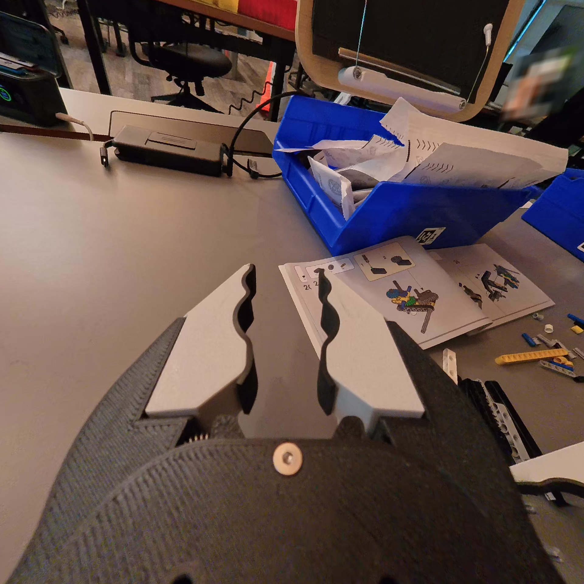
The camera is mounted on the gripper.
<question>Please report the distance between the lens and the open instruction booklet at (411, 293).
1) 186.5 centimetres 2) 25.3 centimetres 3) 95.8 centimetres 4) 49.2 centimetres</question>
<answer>2</answer>
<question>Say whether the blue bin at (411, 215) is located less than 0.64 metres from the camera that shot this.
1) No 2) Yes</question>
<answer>2</answer>
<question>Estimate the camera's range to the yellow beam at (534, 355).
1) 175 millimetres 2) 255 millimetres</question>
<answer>2</answer>
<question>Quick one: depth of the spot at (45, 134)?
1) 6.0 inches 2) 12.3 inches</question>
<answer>2</answer>
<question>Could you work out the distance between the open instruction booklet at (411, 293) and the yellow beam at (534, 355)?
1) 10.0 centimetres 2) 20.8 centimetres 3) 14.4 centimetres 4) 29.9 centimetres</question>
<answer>3</answer>
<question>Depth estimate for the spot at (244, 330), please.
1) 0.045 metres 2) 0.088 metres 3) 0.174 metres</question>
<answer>2</answer>
